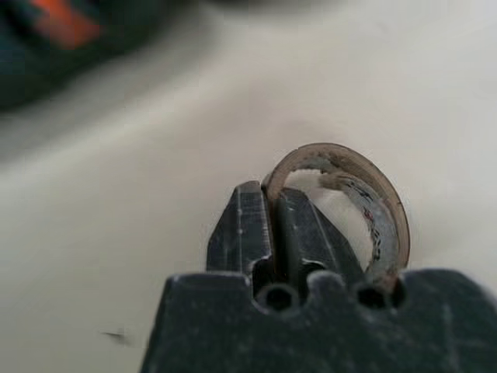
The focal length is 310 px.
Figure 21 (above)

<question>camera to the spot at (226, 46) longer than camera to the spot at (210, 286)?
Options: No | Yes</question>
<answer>Yes</answer>
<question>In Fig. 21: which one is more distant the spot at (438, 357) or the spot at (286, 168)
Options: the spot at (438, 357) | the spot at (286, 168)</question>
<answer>the spot at (286, 168)</answer>
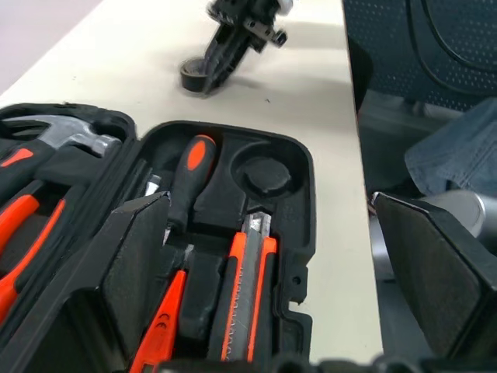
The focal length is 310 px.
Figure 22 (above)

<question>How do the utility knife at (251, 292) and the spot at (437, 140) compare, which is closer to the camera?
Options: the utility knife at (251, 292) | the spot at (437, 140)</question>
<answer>the utility knife at (251, 292)</answer>
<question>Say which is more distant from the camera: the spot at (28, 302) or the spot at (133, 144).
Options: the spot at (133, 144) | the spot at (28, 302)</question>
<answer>the spot at (133, 144)</answer>
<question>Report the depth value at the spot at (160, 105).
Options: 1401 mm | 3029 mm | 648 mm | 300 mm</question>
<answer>300 mm</answer>
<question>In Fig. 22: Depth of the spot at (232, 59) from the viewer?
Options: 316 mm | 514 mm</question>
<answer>316 mm</answer>
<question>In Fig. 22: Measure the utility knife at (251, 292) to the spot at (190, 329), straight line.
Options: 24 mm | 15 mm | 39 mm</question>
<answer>39 mm</answer>
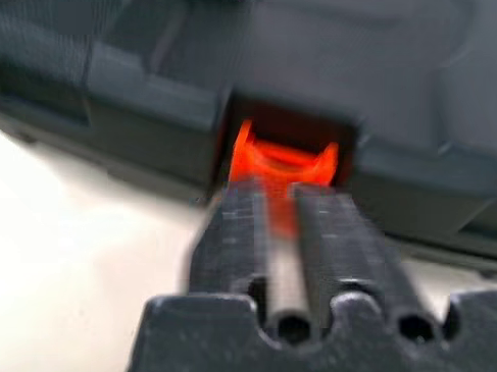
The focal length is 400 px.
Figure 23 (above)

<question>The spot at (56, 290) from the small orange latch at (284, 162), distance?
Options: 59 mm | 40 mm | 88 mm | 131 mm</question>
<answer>88 mm</answer>
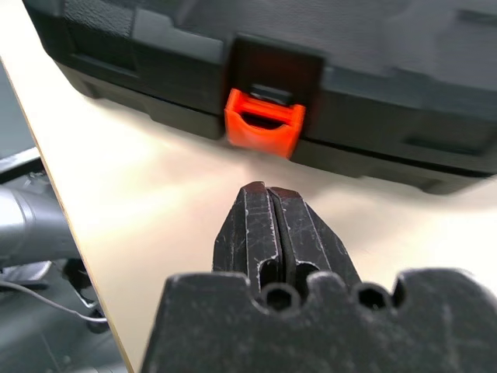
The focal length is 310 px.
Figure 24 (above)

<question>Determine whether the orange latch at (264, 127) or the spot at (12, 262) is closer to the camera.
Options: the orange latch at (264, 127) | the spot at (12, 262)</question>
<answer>the orange latch at (264, 127)</answer>
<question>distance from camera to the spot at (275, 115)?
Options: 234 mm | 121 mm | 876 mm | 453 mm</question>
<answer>121 mm</answer>
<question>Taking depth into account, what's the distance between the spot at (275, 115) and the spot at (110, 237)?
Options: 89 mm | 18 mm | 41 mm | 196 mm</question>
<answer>89 mm</answer>
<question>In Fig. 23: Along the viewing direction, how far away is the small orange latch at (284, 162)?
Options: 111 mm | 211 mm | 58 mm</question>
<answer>111 mm</answer>
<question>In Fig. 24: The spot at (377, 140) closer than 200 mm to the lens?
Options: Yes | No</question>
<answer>Yes</answer>
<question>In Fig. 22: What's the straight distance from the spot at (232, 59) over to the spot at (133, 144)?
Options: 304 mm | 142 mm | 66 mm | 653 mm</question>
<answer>142 mm</answer>
